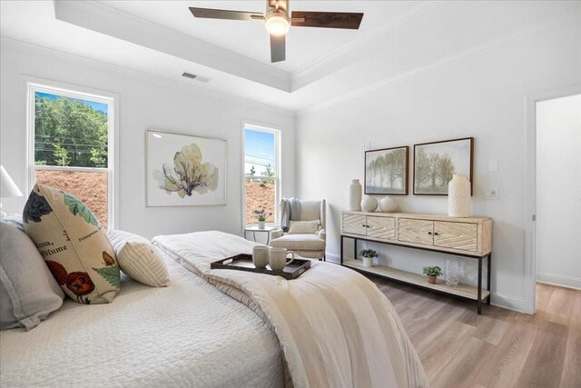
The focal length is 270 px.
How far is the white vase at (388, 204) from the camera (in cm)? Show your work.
Endpoints: (379, 204), (398, 204)
Actual size: about 24.7 cm
Apparent size = 398 - 379 = 19 px
Distance = focal length * actual size / apparent size = 270 * 24.7 / 19 = 351.0 cm
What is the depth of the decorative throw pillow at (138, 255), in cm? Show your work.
Endpoints: (108, 231), (169, 284)
Actual size: about 36.1 cm
Apparent size = sqrt((169 - 108)^2 + (284 - 231)^2) = 81 px
Distance = focal length * actual size / apparent size = 270 * 36.1 / 81 = 120.3 cm
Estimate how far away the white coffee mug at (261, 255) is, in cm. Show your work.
Endpoints: (260, 244), (260, 269)
Actual size: about 11.7 cm
Apparent size = 269 - 244 = 25 px
Distance = focal length * actual size / apparent size = 270 * 11.7 / 25 = 126.4 cm
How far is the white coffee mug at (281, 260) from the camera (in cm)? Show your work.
Endpoints: (268, 257), (294, 257)
Actual size: about 12.0 cm
Apparent size = 294 - 268 = 26 px
Distance = focal length * actual size / apparent size = 270 * 12.0 / 26 = 124.6 cm
